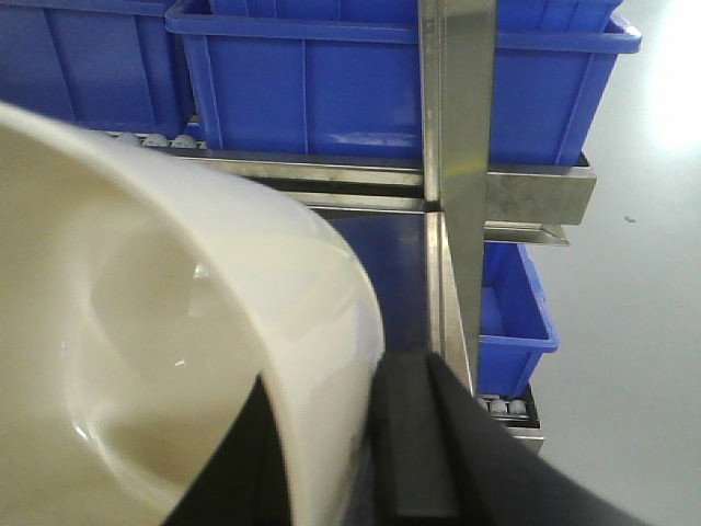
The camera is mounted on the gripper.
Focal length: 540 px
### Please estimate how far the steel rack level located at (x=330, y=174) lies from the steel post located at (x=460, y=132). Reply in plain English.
A string stretched from the steel rack level located at (x=330, y=174) to the steel post located at (x=460, y=132) would measure 17.2 cm.

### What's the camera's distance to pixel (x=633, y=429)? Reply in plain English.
Seen from the camera, pixel (x=633, y=429) lies at a depth of 122.7 cm.

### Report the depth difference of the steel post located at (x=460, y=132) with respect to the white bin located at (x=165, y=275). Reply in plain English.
The depth offset of the steel post located at (x=460, y=132) relative to the white bin located at (x=165, y=275) is 37.1 cm.

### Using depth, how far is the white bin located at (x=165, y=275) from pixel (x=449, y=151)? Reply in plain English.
The Euclidean distance from the white bin located at (x=165, y=275) to pixel (x=449, y=151) measures 43.1 cm.

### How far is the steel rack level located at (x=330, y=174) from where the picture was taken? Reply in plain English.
Along the camera's viewing axis, the steel rack level located at (x=330, y=174) is 64.1 cm out.

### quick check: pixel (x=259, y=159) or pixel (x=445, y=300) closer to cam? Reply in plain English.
The nearer to the camera, of pixel (x=259, y=159) and pixel (x=445, y=300), is pixel (x=445, y=300).

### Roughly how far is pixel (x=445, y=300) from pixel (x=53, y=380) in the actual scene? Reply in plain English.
The straight-line distance between pixel (x=445, y=300) and pixel (x=53, y=380) is 35.4 cm.

